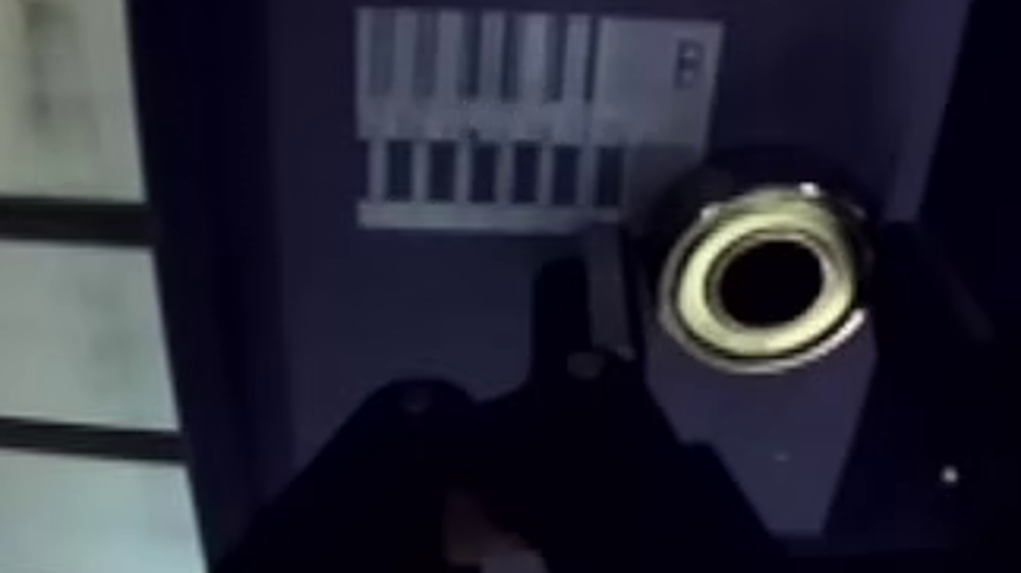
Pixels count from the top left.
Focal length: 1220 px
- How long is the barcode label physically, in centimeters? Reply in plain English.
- I'd put the barcode label at 5.0 cm.
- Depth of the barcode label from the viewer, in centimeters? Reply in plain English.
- 17.2 cm.
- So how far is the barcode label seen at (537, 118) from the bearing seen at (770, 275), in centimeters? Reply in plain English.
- Looks like 4.3 cm.
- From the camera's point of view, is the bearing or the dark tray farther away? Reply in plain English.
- The bearing is more distant.
